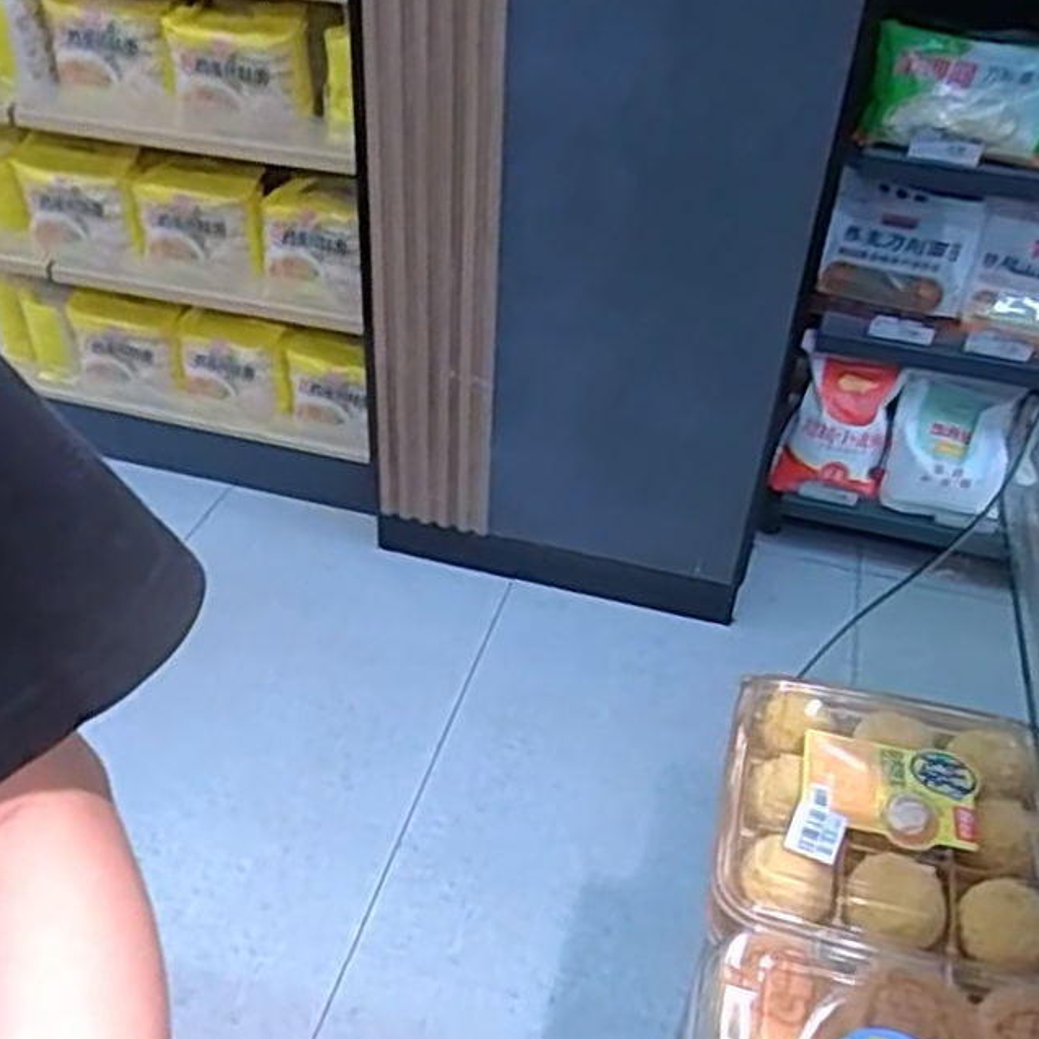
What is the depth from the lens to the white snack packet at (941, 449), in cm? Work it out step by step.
Edge pixels: (968, 380), (939, 523)
Actual span across the line of sight ≈ 24.4 cm
Apparent span = √((968 - 939)² + (523 - 380)²) = 146 px
Focal length ≈ 1070 px
Depth = focal length · actual span / apparent span = 1070 · 24.4 / 146 = 178.8 cm
